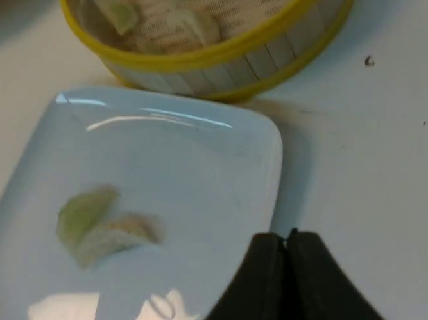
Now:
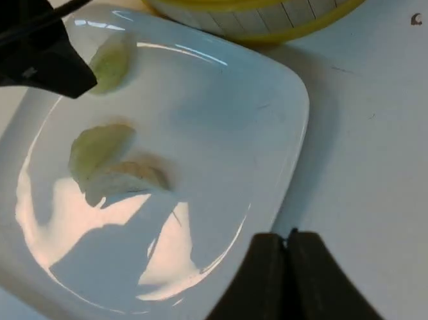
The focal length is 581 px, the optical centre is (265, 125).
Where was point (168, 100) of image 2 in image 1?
[149, 162]
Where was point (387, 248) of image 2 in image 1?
[370, 265]
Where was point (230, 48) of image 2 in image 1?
[203, 106]
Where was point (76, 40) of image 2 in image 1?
[58, 120]
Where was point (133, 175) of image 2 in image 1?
[121, 230]
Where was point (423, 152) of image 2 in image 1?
[390, 173]
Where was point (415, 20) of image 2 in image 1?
[368, 62]
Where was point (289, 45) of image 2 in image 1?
[259, 98]
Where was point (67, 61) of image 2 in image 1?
moved
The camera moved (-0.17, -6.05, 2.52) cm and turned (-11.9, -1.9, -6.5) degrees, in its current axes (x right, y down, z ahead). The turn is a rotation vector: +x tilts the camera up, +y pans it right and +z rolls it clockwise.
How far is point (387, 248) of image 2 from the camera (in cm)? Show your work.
Match in image 1: (370, 265)
Lens distortion: small
Corrected for the turn = (370, 265) rotated by (11.9, 1.9, 6.5) degrees = (377, 154)
Shift in y = 154 - 248 = -94 px
Pixels from centre = 154 - 125 = 29 px
Depth = (focal length × move down - pixels from centre × move ahead) / shift = (581 × (-6.05) - 29 × 2.52) / (-94) = (-3515.05 - 73.08) / (-94) = -3588.13 / (-94) = 38.2 cm
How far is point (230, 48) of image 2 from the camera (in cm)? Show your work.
Match in image 1: (203, 106)
Lens distortion: small
Corrected for the turn = (203, 106) rotated by (11.9, 1.9, 6.5) degrees = (230, -23)
Shift in y = -23 - 48 = -71 px
Pixels from centre = -23 - 125 = -148 px
Depth = (focal length × move down - pixels from centre × move ahead) / shift = (581 × (-6.05) - (-148) × 2.52) / (-71) = (-3515.05 - (-372.96)) / (-71) = -3142.09 / (-71) = 44.3 cm
